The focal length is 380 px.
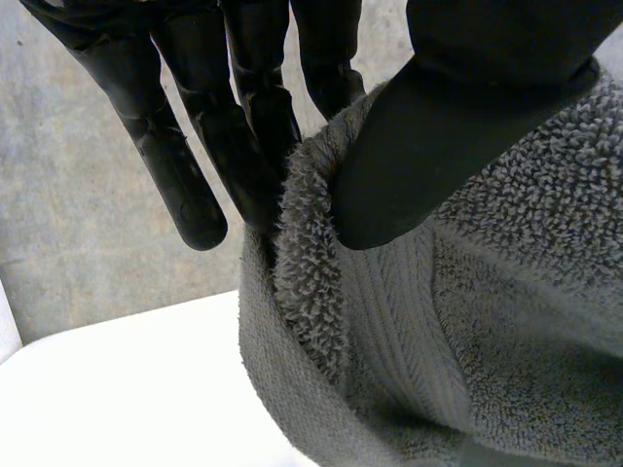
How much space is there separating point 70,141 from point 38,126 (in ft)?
0.164

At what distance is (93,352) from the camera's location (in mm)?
576

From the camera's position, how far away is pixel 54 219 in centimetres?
63.6

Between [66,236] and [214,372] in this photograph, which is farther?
[66,236]

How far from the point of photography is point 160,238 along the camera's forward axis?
68.1 cm

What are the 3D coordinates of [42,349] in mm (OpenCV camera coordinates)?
(-432, 181, 605)

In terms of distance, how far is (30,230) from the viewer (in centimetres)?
63.0

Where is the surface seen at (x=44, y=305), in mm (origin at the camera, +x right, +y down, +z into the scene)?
(-460, 119, 650)

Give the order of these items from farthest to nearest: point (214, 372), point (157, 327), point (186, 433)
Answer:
point (157, 327), point (214, 372), point (186, 433)

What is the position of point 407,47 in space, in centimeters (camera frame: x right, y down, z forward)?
(18.6, -37.2, 74.4)

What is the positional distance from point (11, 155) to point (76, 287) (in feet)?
0.779

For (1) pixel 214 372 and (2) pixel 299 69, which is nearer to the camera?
(1) pixel 214 372

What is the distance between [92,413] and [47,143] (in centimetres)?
43.7

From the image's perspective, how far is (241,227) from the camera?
0.714 metres

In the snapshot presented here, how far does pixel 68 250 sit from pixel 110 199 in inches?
4.39

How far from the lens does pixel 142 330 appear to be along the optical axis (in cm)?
62.8

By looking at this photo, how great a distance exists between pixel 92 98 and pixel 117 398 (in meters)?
0.472

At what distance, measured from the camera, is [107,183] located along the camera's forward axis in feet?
2.127

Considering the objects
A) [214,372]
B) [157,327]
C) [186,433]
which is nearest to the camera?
[186,433]

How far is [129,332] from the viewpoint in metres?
0.626

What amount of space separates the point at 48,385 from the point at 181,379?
0.587 feet

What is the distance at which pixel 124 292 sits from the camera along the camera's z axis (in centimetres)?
67.8
